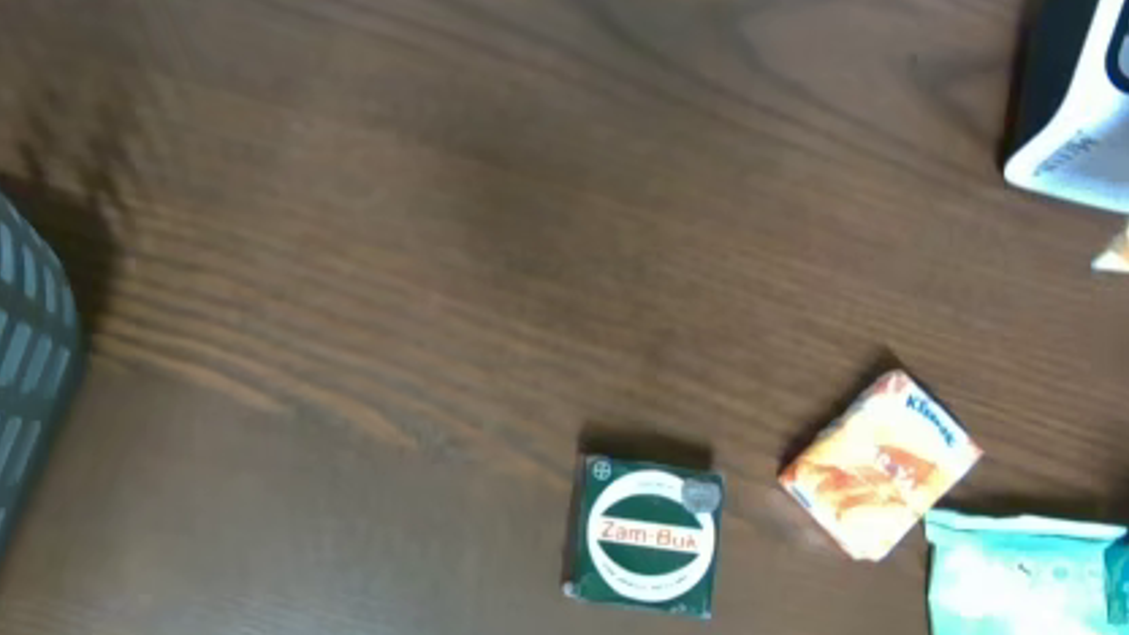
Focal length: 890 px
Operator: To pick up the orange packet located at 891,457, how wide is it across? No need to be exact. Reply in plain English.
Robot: The real width of the orange packet located at 891,457 is roughly 0.07 m.
